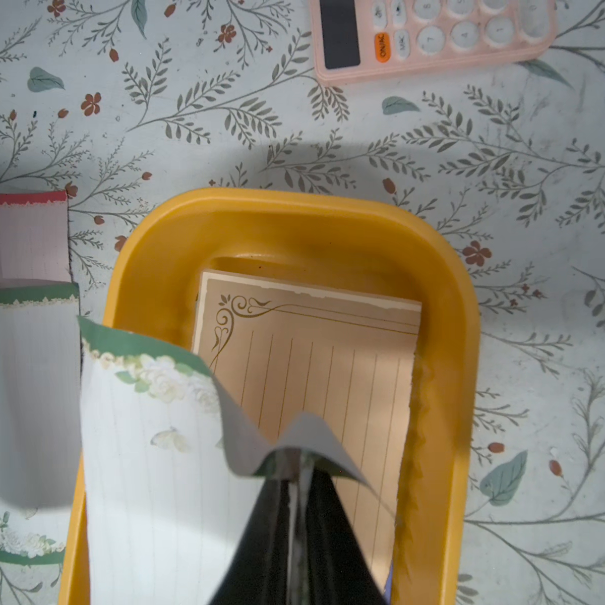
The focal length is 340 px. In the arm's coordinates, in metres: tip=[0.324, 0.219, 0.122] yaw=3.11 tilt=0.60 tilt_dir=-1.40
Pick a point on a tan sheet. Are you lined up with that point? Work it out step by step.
Tan sheet: pixel (335, 367)
Spot straight below the gripper: (304, 491)
Error right in the picture ≈ 0.004 m
Error up in the picture ≈ 0.025 m
Picture right, in the arm's axes = (cos(yaw), sin(yaw)) = (cos(3.11), sin(3.11)) = (-1.000, 0.032)
Picture up, in the arm's axes = (-sin(yaw), cos(yaw)) = (-0.032, -1.000)
Move = error right × picture right + error up × picture up = 0.004 × (-1.000, 0.032) + 0.025 × (-0.032, -1.000) = (-0.005, -0.025) m
New position = tip + move = (0.324, 0.219) + (-0.005, -0.025) = (0.319, 0.194) m
Length of the move = √((-0.005)² + (-0.025)²) = 0.025 m
Lined up (within 0.02 m)? 0.025 ≥ 0.02, so no
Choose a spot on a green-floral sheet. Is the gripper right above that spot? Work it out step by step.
Green-floral sheet: pixel (146, 472)
Spot straight below the gripper: (304, 491)
Error right in the picture ≈ -0.054 m
Error up in the picture ≈ -0.002 m
Picture right, in the arm's axes = (cos(yaw), sin(yaw)) = (cos(3.11), sin(3.11)) = (-1.000, 0.032)
Picture up, in the arm's axes = (-sin(yaw), cos(yaw)) = (-0.032, -1.000)
Move = error right × picture right + error up × picture up = -0.054 × (-1.000, 0.032) + (-0.002) × (-0.032, -1.000) = (0.054, 0.000) m
New position = tip + move = (0.324, 0.219) + (0.054, 0.000) = (0.378, 0.219) m
Length of the move = √(0.054² + 0.000²) = 0.054 m
Lined up (within 0.02 m)? 0.054 ≥ 0.02, so no
